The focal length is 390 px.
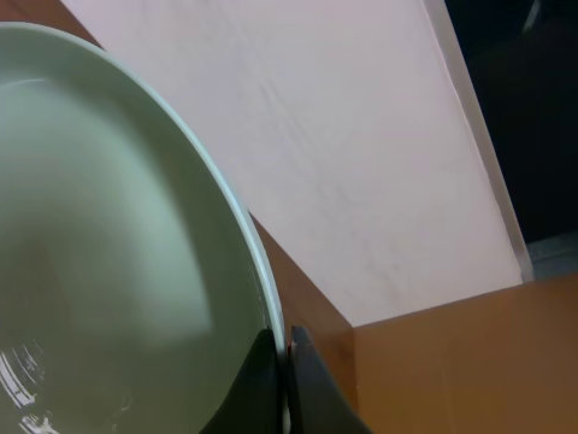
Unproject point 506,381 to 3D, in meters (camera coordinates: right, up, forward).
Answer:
(0.370, -0.280, 0.678)

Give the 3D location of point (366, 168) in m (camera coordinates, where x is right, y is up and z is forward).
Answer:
(0.118, 0.074, 0.600)

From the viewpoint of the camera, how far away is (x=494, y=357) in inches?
28.00

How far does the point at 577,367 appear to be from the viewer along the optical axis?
641mm

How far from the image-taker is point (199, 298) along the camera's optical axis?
110 mm

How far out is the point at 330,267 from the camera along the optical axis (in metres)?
0.764

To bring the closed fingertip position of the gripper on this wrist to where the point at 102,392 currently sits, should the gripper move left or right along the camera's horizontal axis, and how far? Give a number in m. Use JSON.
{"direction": "left", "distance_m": 0.057}

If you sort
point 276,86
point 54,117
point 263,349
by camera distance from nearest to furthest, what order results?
1. point 263,349
2. point 54,117
3. point 276,86

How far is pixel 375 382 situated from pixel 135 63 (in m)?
0.711

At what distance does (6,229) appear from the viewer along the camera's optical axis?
0.127m

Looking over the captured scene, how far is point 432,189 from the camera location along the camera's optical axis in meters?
0.625

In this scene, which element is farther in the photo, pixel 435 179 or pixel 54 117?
pixel 435 179

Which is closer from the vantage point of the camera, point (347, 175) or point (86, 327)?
point (86, 327)

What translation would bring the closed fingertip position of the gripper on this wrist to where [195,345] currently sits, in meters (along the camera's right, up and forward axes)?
(-0.023, -0.003, 0.018)

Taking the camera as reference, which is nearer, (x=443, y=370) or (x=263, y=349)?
(x=263, y=349)

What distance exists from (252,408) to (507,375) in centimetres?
76.9

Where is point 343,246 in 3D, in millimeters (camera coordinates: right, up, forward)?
(100, -54, 724)

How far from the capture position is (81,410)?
5.13 inches

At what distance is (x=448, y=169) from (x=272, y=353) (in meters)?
0.582

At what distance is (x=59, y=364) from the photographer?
0.130 meters

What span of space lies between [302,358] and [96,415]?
9.5cm

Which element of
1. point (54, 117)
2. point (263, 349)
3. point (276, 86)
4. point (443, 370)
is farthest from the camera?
point (443, 370)

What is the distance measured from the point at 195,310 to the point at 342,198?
0.547 m

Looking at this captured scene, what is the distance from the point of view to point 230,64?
0.492 m

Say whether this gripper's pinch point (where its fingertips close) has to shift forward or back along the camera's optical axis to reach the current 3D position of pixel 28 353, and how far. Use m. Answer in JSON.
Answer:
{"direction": "forward", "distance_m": 0.038}

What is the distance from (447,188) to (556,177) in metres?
0.407

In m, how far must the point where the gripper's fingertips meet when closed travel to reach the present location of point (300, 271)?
0.683
